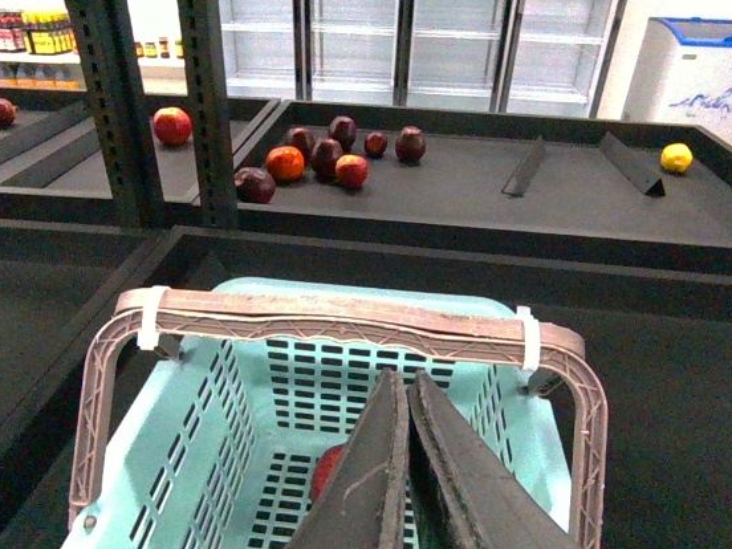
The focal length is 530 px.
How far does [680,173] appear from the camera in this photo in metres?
1.39

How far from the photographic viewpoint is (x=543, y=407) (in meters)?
0.38

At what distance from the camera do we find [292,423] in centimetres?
58.0

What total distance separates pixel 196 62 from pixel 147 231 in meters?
0.30

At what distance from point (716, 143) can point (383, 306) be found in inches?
58.46

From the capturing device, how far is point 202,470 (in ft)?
1.42

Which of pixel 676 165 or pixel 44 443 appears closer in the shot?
pixel 44 443

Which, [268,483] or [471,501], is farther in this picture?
[268,483]

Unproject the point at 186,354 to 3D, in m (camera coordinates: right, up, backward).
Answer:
(-0.142, -0.063, -0.415)

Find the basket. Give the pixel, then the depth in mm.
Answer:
(216, 432), 467 mm

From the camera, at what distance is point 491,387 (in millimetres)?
477

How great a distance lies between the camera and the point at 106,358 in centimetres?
29.4

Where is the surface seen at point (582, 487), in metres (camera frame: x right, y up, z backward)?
(0.113, -0.111, -0.276)

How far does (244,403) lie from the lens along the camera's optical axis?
54.0 centimetres

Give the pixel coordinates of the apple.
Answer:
[329,468]

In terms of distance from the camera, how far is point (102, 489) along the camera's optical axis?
0.30 metres

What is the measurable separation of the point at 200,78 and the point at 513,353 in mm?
622

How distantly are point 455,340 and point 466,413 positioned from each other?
28.6cm

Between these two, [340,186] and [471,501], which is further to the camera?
[340,186]
